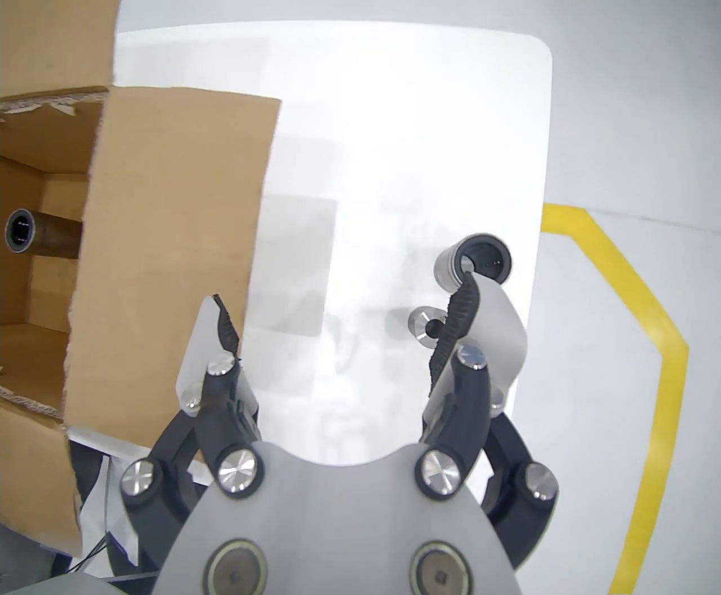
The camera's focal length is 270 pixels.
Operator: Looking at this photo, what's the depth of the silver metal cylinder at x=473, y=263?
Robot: About 28.9 cm
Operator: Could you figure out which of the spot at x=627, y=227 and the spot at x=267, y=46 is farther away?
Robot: The spot at x=627, y=227
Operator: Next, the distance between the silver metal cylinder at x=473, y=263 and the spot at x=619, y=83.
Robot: About 126.8 cm
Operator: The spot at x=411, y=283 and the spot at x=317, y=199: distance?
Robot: About 14.6 cm
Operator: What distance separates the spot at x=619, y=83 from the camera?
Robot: About 85.5 cm
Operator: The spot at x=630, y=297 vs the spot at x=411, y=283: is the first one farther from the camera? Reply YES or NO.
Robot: YES
